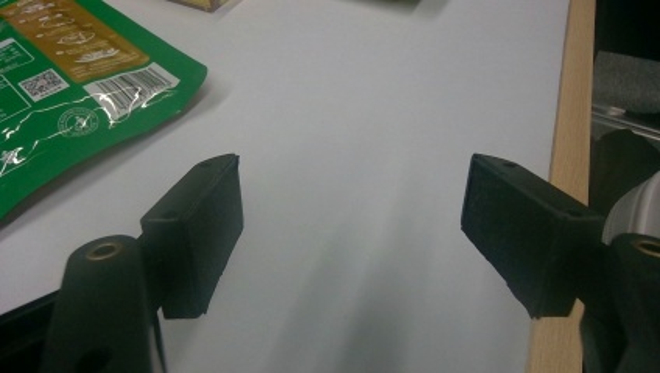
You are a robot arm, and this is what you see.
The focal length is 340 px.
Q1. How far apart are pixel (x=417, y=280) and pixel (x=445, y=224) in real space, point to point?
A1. Approx. 3.0cm.

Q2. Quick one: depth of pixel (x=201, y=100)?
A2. Approx. 19.4cm.

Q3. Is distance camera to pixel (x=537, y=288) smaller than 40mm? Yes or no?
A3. No.

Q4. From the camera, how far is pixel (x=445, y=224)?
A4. Approx. 15.0cm.

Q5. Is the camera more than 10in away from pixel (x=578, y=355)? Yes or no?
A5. No.

